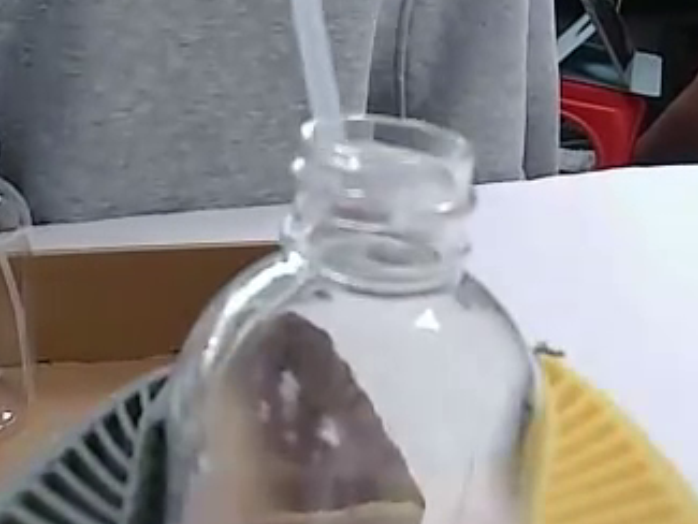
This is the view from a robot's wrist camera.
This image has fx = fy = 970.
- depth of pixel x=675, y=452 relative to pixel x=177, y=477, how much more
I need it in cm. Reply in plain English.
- Looks like 28.3 centimetres.
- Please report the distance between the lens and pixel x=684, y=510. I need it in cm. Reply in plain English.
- Its depth is about 9.9 centimetres.
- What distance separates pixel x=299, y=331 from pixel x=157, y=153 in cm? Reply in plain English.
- Somewhere around 39.4 centimetres.
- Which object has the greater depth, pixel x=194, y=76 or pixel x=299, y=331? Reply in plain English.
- Pixel x=194, y=76, I'd say.
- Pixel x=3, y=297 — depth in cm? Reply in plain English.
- 33.4 centimetres.
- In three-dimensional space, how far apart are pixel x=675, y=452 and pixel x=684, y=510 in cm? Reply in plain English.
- About 30.9 centimetres, straight-line.
